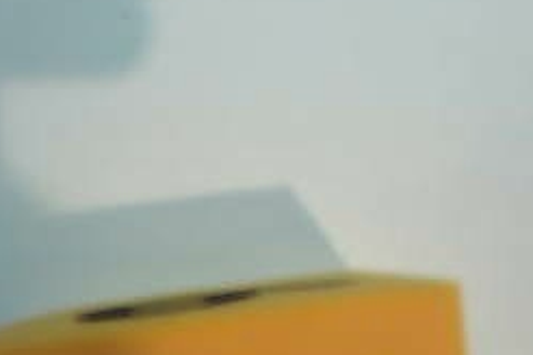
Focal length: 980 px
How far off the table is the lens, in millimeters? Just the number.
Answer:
137
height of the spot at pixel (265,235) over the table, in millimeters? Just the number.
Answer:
0
